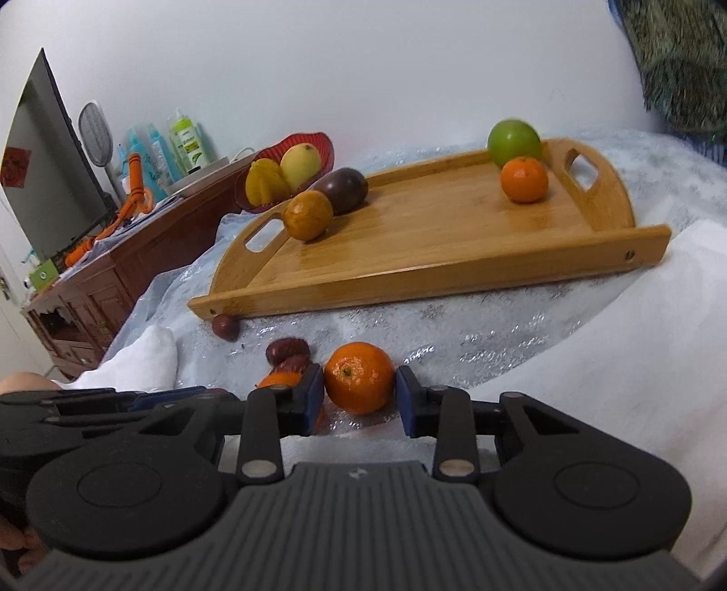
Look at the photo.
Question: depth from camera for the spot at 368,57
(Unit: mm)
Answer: Estimated at 626 millimetres.

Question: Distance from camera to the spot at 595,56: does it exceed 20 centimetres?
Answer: yes

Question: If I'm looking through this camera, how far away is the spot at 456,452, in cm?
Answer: About 6.4 centimetres.

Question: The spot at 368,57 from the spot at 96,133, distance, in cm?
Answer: 88.6 centimetres

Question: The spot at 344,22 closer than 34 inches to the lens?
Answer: yes

